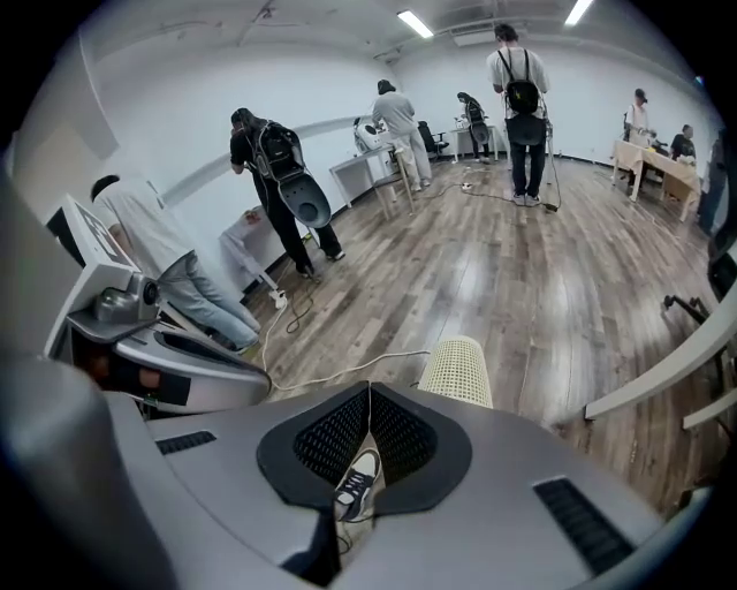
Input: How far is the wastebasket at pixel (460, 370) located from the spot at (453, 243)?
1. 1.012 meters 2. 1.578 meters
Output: 1.
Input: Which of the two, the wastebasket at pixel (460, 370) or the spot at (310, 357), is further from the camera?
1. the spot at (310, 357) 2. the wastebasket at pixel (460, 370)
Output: 1.
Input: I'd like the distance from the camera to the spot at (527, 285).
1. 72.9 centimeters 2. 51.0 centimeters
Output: 1.
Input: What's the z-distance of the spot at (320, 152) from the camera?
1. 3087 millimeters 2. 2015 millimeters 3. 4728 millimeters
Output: 2.
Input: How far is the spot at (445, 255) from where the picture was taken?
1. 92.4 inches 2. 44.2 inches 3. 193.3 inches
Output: 2.
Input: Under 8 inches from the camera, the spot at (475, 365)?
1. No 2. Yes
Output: 1.
